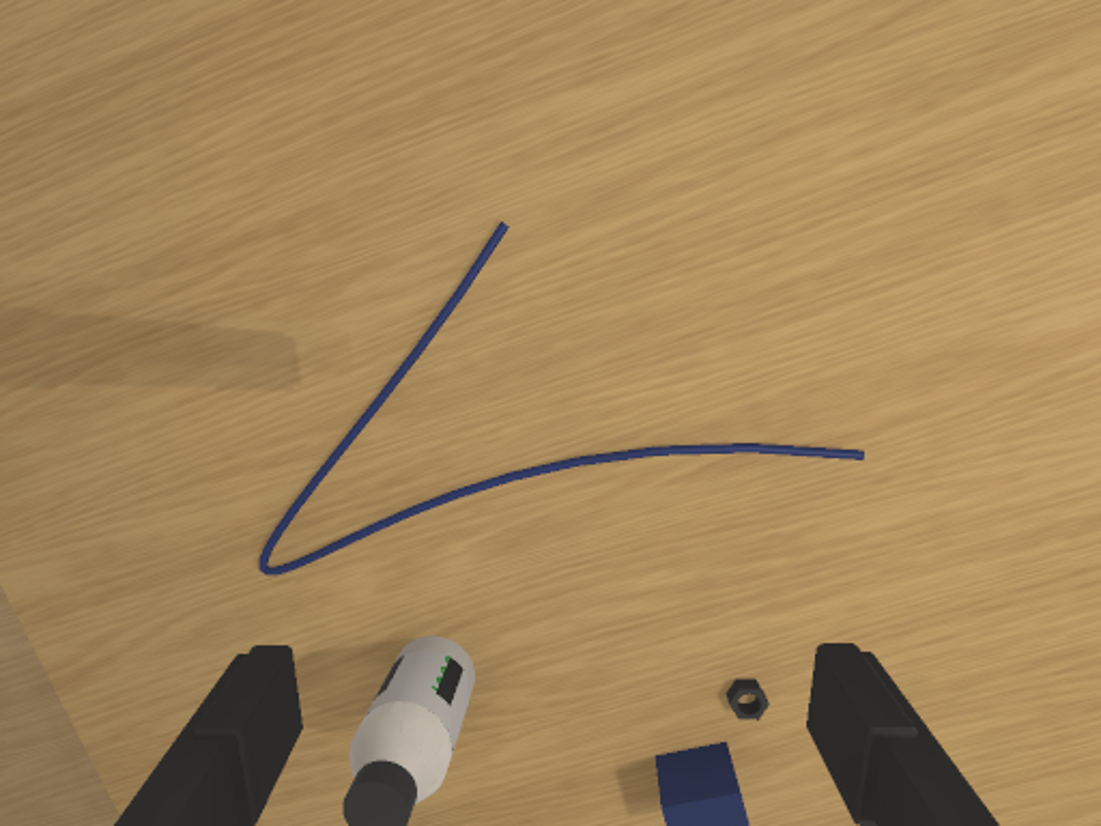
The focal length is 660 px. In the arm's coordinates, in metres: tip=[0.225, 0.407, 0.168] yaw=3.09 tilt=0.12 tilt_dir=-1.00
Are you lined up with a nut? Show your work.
Nut: at (747, 708)
Spot straight below the gripper: (584, 423)
Gap right in the picture ~ 0.094 m
Gap up in the picture ~ -0.164 m
Picture right, in the arm's axes = (cos(yaw), sin(yaw)) = (cos(3.09), sin(3.09)) = (-0.999, 0.052)
Picture up, in the arm's axes = (-sin(yaw), cos(yaw)) = (-0.052, -0.999)
Move = gap right * picture right + gap up * picture up = 0.094 * (-0.999, 0.052) + (-0.164) * (-0.052, -0.999) = (-0.085, 0.169) m
Goal = tip + move = (0.225, 0.407) + (-0.085, 0.169) = (0.140, 0.576) m
Distance to move = sqrt((-0.085)**2 + 0.169**2) = 0.189 m
Lined up (within 0.02 m)? 0.189 >= 0.02, so no
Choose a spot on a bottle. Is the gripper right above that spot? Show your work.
Bottle: at (409, 732)
Spot straight below the gripper: (584, 423)
Gap right in the picture ~ -0.080 m
Gap up in the picture ~ -0.133 m
Picture right, in the arm's axes = (cos(yaw), sin(yaw)) = (cos(3.09), sin(3.09)) = (-0.999, 0.052)
Picture up, in the arm's axes = (-sin(yaw), cos(yaw)) = (-0.052, -0.999)
Move = gap right * picture right + gap up * picture up = -0.080 * (-0.999, 0.052) + (-0.133) * (-0.052, -0.999) = (0.087, 0.129) m
Goal = tip + move = (0.225, 0.407) + (0.087, 0.129) = (0.312, 0.536) m
Distance to move = sqrt(0.087**2 + 0.129**2) = 0.156 m
Lined up (within 0.02 m)? 0.156 >= 0.02, so no
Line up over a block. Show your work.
Block: at (699, 788)
Spot straight below the gripper: (584, 423)
Gap right in the picture ~ 0.064 m
Gap up in the picture ~ -0.195 m
Picture right, in the arm's axes = (cos(yaw), sin(yaw)) = (cos(3.09), sin(3.09)) = (-0.999, 0.052)
Picture up, in the arm's axes = (-sin(yaw), cos(yaw)) = (-0.052, -0.999)
Move = gap right * picture right + gap up * picture up = 0.064 * (-0.999, 0.052) + (-0.195) * (-0.052, -0.999) = (-0.054, 0.198) m
Goal = tip + move = (0.225, 0.407) + (-0.054, 0.198) = (0.171, 0.605) m
Distance to move = sqrt((-0.054)**2 + 0.198**2) = 0.205 m
Lined up before moving (within 0.02 m)? 0.205 >= 0.02, so no
